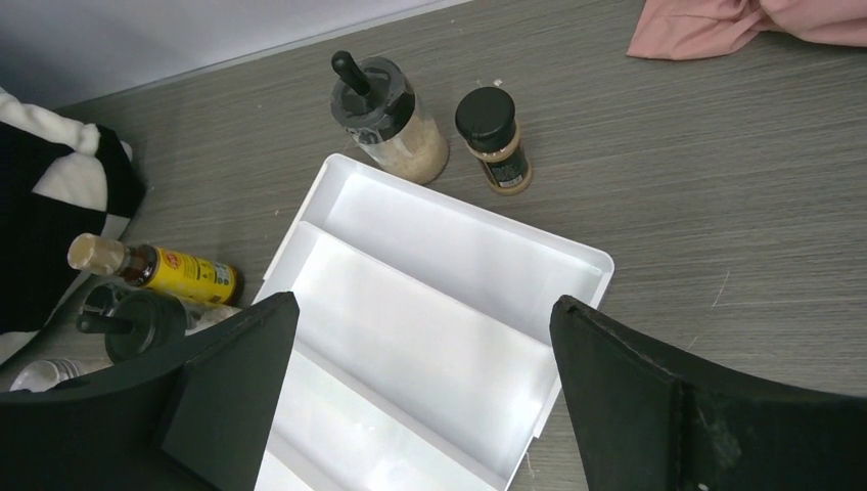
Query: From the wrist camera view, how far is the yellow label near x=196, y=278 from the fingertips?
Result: Close to 33.0 centimetres.
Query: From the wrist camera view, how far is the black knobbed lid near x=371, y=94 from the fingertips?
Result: Close to 22.4 centimetres.
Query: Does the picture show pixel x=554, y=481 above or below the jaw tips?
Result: Pixel x=554, y=481 appears below the jaw tips in the picture.
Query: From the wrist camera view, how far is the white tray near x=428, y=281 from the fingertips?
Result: Close to 23.9 centimetres.
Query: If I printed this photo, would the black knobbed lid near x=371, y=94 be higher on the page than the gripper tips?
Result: Yes.
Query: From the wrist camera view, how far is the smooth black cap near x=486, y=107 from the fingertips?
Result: Close to 19.2 centimetres.
